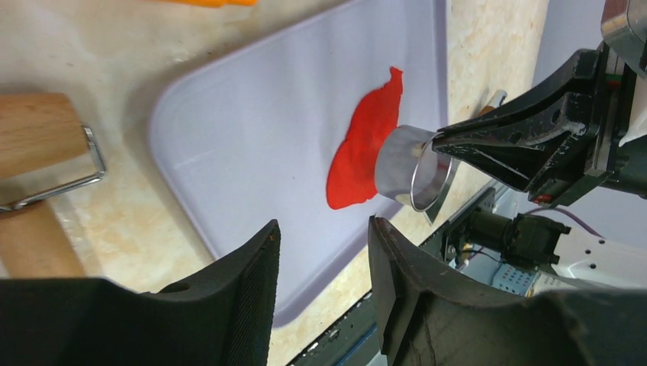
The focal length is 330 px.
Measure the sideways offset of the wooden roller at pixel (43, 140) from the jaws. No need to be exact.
left 4 in
